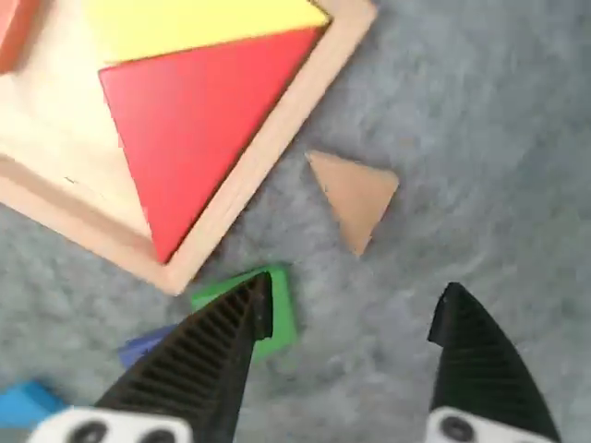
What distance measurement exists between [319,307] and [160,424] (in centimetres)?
11.1

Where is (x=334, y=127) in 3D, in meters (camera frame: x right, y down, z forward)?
(0.016, -0.031, 0.148)

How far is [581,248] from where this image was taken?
16.9 cm

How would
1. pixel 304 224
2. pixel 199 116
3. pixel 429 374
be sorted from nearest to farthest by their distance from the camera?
pixel 199 116 → pixel 304 224 → pixel 429 374

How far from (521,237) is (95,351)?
0.182 m

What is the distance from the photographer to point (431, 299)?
6.95 inches

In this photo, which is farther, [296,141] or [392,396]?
[392,396]

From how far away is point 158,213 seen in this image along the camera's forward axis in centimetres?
14.9

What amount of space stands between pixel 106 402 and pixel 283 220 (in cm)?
9.3

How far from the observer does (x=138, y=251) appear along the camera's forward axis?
0.506 feet

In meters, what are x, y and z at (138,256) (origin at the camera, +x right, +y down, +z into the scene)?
(-0.056, 0.015, 0.154)

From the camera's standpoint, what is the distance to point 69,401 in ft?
0.624

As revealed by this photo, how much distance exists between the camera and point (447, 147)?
15.2 cm

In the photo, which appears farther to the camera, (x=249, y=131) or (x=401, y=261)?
(x=401, y=261)

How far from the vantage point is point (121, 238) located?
154mm

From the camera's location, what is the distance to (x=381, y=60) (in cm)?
14.0

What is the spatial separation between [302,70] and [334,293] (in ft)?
0.297

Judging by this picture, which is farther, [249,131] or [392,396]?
[392,396]

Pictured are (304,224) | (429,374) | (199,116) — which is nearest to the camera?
(199,116)

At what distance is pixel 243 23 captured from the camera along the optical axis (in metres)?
0.126

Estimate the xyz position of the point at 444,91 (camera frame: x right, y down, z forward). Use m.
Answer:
(0.053, -0.043, 0.145)

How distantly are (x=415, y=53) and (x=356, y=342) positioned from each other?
11.9 cm
